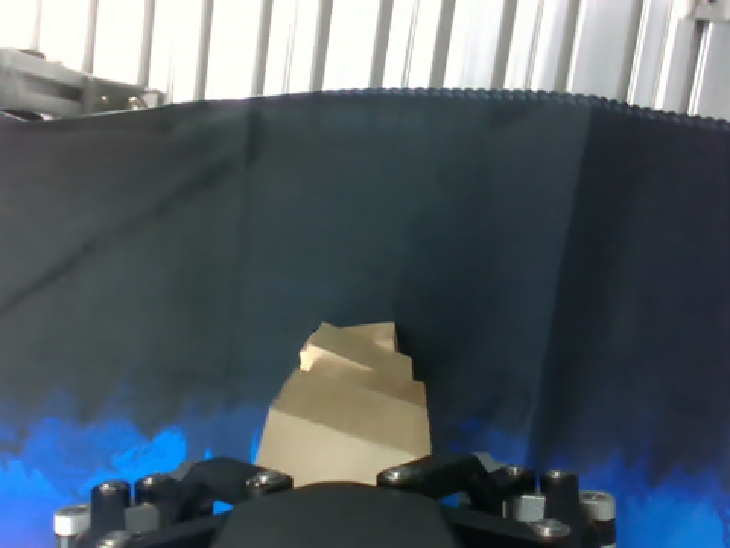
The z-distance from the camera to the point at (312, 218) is 47.3 cm.
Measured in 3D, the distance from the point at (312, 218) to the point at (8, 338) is 24.3 cm.
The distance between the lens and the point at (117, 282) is 49.0 cm.
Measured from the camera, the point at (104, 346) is 49.7 cm away.
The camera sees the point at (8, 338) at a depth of 50.2 cm.
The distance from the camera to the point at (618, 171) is 45.4 cm.
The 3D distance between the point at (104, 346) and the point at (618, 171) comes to 37.7 cm.
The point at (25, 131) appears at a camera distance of 48.0 cm.
